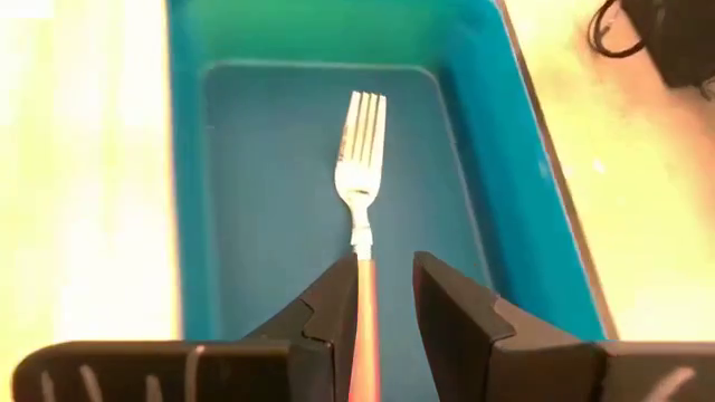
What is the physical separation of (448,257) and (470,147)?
0.075 m

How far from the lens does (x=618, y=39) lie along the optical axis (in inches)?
67.36

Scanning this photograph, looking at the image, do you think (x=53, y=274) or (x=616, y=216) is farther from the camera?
(x=616, y=216)

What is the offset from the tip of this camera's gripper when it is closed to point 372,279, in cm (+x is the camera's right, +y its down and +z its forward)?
(-0.1, 2.4, 9.4)

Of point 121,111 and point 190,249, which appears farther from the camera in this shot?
point 121,111

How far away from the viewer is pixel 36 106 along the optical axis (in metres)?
0.189

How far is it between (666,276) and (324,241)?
171.5 cm

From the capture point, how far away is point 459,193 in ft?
0.794

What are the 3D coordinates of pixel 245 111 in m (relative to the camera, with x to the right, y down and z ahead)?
(-0.066, -0.057, 0.220)

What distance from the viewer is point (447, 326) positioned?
7.9cm

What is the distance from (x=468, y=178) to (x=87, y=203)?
221 millimetres

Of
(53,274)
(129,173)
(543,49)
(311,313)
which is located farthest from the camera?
(543,49)

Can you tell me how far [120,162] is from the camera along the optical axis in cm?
19.2

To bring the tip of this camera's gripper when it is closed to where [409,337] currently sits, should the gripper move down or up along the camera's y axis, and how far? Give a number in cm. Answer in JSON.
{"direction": "down", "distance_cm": 5.7}

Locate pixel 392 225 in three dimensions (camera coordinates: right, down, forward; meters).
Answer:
(0.023, 0.013, 0.223)

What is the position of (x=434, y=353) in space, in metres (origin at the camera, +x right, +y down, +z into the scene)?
(0.019, 0.036, 0.088)

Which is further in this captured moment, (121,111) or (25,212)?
(121,111)

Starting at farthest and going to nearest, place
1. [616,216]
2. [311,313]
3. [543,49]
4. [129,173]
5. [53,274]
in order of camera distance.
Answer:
[543,49], [616,216], [129,173], [53,274], [311,313]

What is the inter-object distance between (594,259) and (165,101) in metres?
1.500

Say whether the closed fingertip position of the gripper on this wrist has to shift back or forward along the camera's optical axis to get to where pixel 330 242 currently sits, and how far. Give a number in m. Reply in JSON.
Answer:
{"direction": "forward", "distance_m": 0.100}

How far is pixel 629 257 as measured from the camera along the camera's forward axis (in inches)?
53.61

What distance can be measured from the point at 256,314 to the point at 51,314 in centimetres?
9.1

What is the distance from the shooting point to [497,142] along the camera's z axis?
0.723 ft

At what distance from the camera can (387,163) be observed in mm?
235

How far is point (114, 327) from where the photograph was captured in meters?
0.170

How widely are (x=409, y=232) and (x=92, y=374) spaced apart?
19.8cm

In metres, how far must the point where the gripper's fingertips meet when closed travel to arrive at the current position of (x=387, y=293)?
0.105
